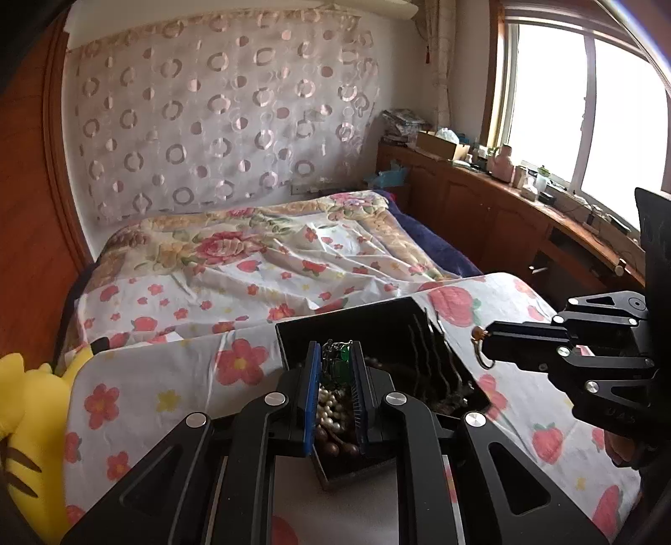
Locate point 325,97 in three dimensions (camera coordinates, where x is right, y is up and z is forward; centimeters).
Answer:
(-7.0, 136.6, 152.0)

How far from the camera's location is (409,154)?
1.68 metres

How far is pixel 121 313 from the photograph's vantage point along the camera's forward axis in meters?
0.53

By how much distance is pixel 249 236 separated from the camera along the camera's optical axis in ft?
3.16

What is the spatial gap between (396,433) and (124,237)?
47.83 inches

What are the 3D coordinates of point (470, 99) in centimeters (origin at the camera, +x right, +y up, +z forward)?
(102.9, 141.4, 138.1)

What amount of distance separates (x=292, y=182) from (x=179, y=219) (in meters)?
1.07

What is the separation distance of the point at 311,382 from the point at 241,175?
1900 mm

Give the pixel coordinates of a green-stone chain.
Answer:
(342, 359)

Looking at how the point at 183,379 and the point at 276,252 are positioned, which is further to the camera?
the point at 276,252

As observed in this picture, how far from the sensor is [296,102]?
148.0cm

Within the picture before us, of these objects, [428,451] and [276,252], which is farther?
[276,252]

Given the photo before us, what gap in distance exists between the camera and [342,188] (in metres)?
1.99

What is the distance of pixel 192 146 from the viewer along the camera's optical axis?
136.8 cm

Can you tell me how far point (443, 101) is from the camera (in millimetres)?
1492

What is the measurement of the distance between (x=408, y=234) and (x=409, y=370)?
0.92 meters

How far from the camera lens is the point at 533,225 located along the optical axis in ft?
3.26

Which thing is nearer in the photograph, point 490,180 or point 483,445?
point 483,445
